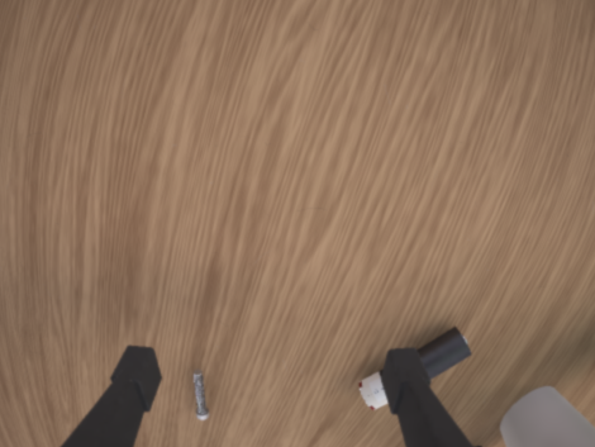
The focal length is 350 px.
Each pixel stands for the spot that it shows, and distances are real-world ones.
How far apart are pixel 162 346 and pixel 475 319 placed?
198 millimetres

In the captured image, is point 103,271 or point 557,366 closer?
point 103,271

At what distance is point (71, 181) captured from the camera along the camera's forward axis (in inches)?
6.33

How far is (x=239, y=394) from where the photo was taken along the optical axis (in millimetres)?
206

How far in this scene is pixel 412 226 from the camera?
0.174 meters

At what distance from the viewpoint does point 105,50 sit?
5.57 inches

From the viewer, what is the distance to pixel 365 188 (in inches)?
6.60

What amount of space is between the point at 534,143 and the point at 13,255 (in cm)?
32.7

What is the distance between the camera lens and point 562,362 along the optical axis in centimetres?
21.3

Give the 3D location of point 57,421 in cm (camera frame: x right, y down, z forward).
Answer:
(-21.4, 17.3, 21.9)

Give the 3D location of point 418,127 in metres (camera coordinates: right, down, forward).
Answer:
(0.059, -0.048, 0.159)

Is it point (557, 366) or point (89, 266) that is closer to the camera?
point (89, 266)

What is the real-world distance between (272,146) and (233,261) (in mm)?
63

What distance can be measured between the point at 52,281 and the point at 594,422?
0.549 m

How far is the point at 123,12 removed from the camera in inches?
5.36

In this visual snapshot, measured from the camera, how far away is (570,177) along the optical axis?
0.167 meters

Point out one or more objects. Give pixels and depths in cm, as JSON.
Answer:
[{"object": "bolt", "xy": [201, 408], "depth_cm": 20.0}, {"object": "battery", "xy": [433, 358], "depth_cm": 18.0}]
